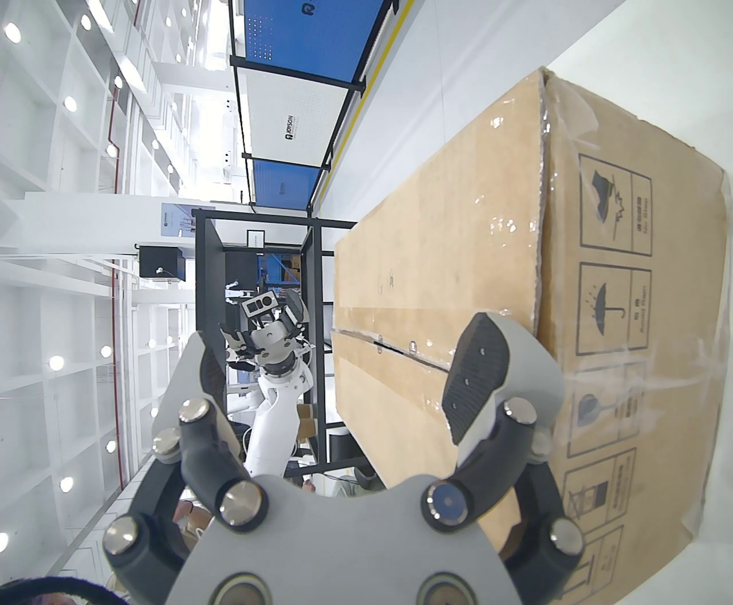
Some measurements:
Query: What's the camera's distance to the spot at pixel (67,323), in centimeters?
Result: 354.5 cm.
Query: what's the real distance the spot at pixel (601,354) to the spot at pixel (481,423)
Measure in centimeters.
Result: 6.2 cm.
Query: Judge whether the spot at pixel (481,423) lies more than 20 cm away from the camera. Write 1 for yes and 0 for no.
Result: 0
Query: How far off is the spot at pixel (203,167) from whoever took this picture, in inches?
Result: 185.6 in.
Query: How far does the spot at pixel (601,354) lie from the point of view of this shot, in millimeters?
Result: 96 mm.
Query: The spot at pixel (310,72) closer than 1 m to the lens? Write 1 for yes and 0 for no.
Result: 0
